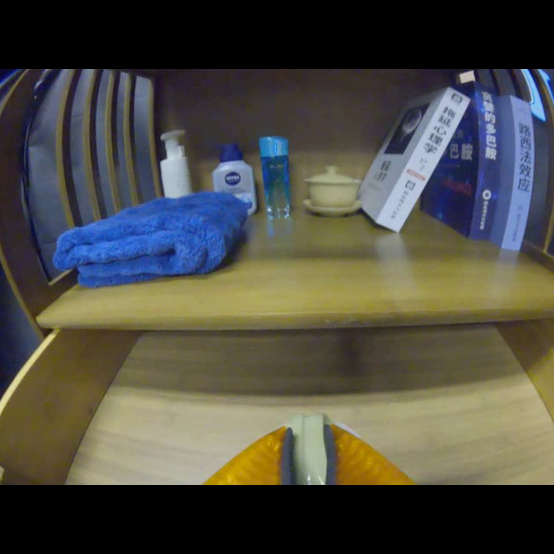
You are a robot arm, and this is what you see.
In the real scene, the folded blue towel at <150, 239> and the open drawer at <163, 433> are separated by 19.4 cm, point to point.
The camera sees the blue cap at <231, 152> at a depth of 38.4 cm.
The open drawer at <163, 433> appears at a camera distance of 20.8 cm.
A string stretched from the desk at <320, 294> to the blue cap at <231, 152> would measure 31.3 cm.
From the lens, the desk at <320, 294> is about 19.2 cm away.
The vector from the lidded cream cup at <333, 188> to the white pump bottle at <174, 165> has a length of 24.0 cm.
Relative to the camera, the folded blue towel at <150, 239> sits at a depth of 21.5 cm.
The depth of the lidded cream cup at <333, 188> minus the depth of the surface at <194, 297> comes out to 15.3 cm.
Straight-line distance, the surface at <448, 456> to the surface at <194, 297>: 24.8 cm.
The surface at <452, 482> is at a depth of 13.0 cm.
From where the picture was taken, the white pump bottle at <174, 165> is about 39.2 cm away.
